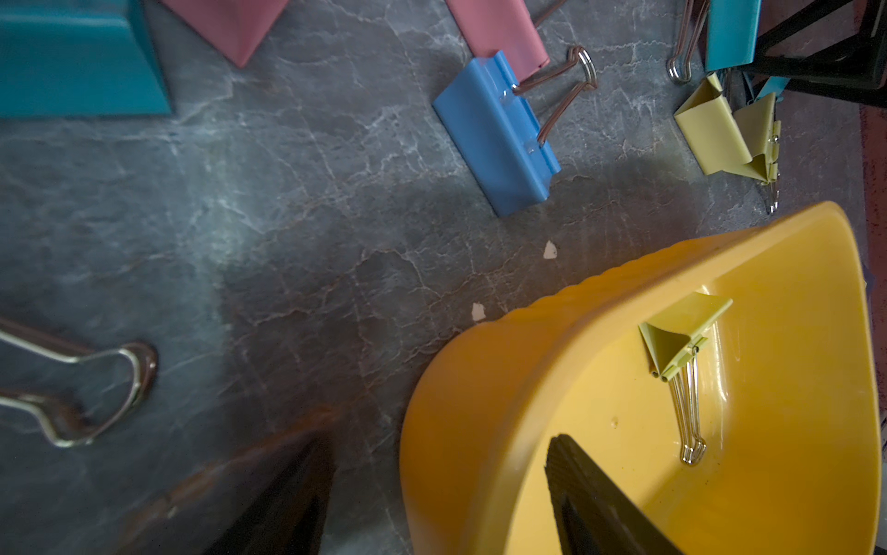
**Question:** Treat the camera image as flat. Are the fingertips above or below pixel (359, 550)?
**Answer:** The fingertips appear above pixel (359, 550) in the camera image.

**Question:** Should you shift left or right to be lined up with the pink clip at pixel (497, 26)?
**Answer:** That's right.

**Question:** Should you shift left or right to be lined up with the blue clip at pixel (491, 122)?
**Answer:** That's right.

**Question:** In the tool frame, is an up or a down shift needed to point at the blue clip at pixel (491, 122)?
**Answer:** Go up.

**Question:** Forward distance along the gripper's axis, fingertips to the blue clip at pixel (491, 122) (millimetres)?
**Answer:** About 56mm.

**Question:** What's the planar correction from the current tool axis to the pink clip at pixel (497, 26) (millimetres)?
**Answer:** Go 22mm to the right and 114mm up.

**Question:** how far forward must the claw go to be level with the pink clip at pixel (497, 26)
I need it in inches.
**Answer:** The pink clip at pixel (497, 26): 3.5in.

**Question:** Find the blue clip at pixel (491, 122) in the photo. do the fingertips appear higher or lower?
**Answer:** The fingertips are lower in the photo.

